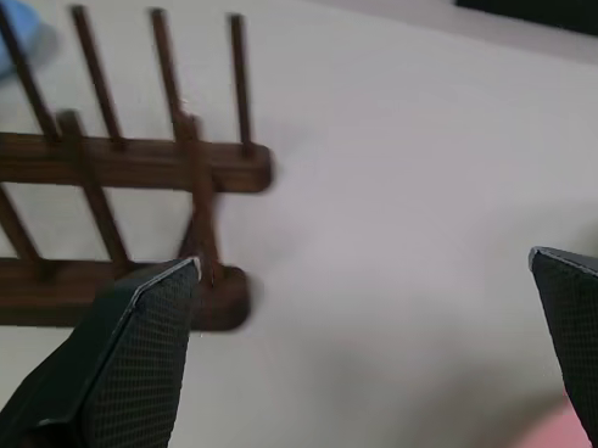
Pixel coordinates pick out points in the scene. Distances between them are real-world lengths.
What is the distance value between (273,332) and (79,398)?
6.12 inches

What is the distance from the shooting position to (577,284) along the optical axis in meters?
0.08

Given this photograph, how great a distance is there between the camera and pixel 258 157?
0.28 m

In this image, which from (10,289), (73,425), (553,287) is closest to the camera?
(73,425)

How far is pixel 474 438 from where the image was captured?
6.69 inches

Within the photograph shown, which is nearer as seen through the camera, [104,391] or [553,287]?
[104,391]

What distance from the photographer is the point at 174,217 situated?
26.5 centimetres

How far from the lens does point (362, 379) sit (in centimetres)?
19.1

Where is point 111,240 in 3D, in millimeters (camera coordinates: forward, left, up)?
(199, 76, -7)

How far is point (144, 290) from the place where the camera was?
0.08 meters

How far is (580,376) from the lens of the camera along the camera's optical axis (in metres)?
0.08

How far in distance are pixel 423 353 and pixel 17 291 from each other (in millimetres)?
174

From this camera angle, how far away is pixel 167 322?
0.278ft

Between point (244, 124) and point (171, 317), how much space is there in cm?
18.9

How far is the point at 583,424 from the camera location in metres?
0.08

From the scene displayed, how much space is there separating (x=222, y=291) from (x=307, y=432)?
2.63 inches

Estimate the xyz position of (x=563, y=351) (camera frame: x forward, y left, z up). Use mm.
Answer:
(88, -50, -24)

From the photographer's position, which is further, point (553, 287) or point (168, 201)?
point (168, 201)

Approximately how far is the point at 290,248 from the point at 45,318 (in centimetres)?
11.5

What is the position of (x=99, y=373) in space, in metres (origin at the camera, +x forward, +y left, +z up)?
(0.062, 0.025, -0.019)

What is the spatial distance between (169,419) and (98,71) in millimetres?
211

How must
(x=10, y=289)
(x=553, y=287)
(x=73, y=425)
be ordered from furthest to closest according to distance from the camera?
(x=10, y=289) → (x=553, y=287) → (x=73, y=425)
